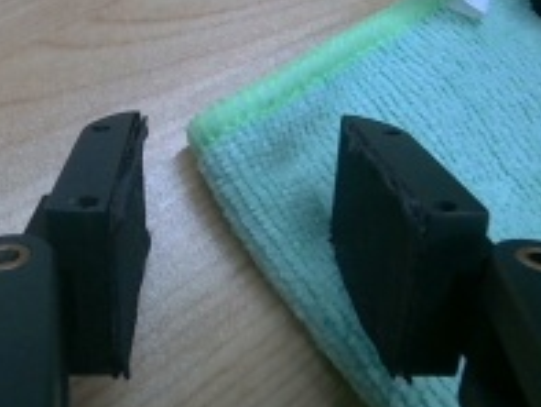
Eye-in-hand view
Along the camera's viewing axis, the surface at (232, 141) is ten centimetres out.
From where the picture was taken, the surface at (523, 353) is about seven centimetres away.
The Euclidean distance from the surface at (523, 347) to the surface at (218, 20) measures nine centimetres.
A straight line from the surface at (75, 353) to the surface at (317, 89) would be seven centimetres long.
